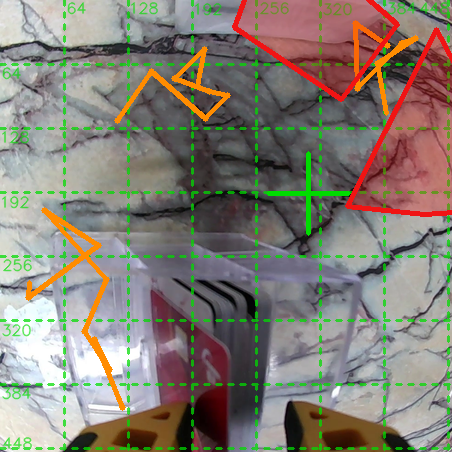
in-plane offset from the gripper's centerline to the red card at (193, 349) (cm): 1.7 to the left, 1.3 up
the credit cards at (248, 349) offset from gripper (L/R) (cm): 0.1 to the left
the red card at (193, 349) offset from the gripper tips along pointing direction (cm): 0.6
